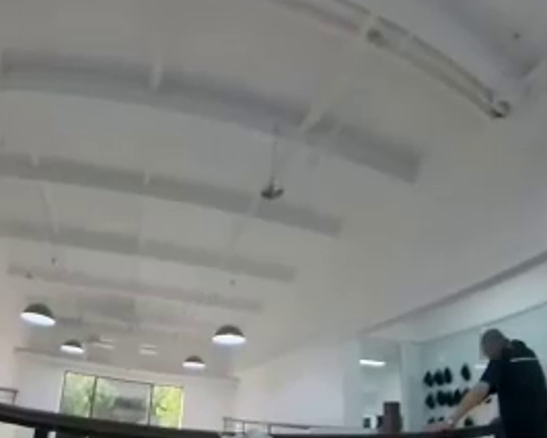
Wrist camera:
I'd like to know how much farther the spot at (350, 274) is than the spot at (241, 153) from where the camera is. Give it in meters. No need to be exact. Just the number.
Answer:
1.4
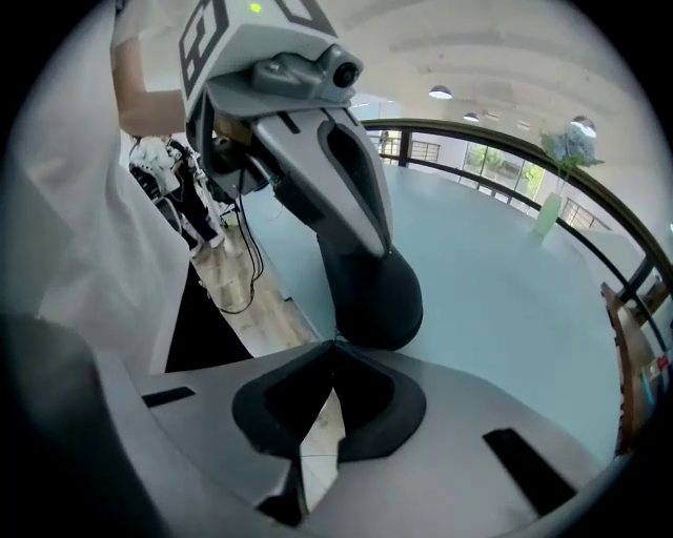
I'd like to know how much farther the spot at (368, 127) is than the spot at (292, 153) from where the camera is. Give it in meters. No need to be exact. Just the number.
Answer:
0.8
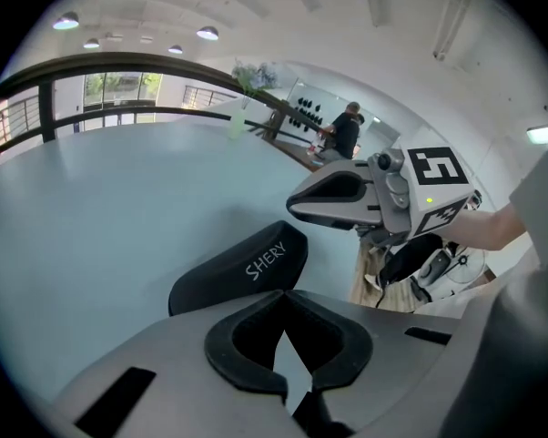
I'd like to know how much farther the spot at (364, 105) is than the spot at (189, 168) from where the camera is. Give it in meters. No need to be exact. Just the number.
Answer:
2.7
